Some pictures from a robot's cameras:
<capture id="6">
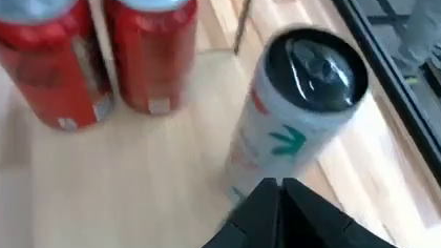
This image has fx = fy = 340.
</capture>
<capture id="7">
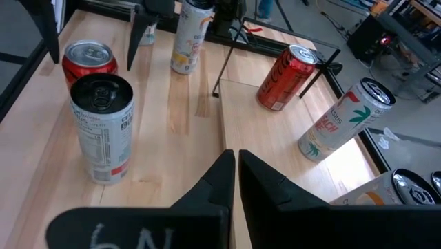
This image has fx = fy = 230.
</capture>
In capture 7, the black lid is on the left.
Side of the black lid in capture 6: right.
